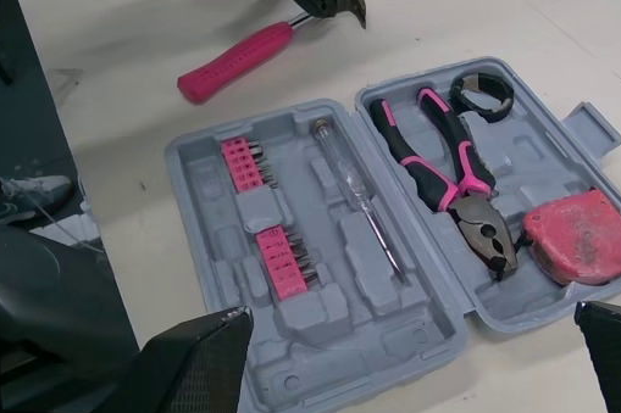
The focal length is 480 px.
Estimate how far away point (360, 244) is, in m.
0.280
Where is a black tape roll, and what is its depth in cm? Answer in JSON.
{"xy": [489, 84], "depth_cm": 35.5}
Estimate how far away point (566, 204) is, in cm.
29.1
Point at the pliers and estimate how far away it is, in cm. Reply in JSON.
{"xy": [481, 223], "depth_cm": 28.8}
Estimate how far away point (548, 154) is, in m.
0.329
